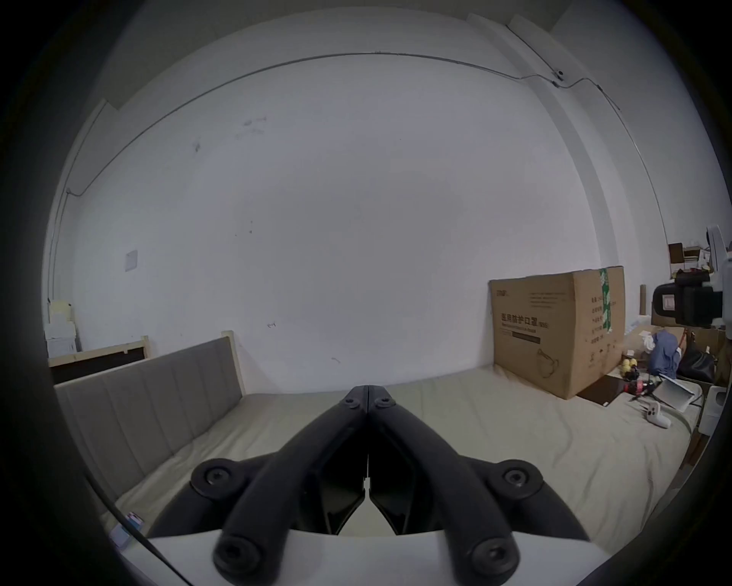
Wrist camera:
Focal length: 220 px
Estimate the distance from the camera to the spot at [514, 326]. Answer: 92.9 centimeters.
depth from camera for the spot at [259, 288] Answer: 110.7 centimeters.
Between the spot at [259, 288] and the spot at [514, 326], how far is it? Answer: 137.6 centimeters.
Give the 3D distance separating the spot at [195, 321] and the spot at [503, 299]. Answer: 182.5 centimeters.
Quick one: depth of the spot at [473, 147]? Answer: 114.6 centimeters.
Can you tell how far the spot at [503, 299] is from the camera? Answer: 102.2 centimeters.
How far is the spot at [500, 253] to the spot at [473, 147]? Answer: 76.2 centimeters.
